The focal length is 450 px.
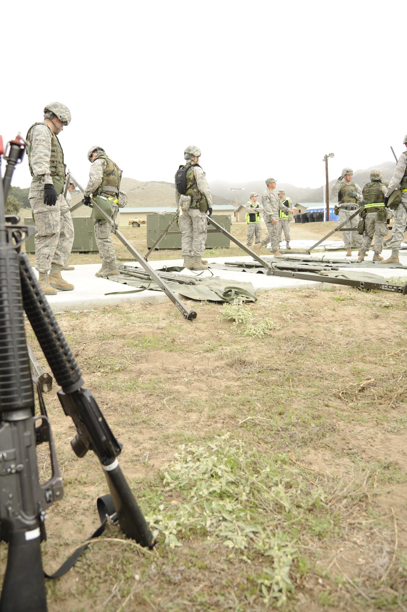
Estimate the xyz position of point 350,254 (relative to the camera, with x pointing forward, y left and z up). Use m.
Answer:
(10.94, -3.53, 1.24)

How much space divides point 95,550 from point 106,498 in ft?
0.58

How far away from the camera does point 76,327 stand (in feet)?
15.3

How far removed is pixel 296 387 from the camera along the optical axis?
10.5 ft

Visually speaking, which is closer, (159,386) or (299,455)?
(299,455)

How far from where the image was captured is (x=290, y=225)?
3287 centimetres

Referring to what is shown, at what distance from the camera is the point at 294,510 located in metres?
1.87

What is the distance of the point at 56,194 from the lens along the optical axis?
5218mm

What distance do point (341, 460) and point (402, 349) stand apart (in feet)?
6.71

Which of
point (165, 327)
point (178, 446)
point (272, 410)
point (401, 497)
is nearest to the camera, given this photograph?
point (401, 497)

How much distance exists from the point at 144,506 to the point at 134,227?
32709mm

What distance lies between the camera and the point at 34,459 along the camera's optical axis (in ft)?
4.21

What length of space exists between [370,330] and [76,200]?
66.0 meters

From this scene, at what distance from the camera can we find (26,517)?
4.12 feet

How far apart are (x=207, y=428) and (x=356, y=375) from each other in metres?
1.38

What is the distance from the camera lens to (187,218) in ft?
26.6

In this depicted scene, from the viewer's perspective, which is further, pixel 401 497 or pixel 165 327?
pixel 165 327

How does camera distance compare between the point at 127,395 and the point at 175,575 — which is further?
the point at 127,395

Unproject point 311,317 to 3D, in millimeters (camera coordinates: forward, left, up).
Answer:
(5027, -1189, -121)

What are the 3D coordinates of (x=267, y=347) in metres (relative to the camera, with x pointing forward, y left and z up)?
(4.12, -0.57, -0.37)

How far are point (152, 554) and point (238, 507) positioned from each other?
1.32 feet

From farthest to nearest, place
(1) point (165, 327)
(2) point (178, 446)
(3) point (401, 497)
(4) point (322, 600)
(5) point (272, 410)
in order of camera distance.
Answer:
(1) point (165, 327) > (5) point (272, 410) > (2) point (178, 446) > (3) point (401, 497) > (4) point (322, 600)

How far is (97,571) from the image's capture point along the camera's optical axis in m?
1.60
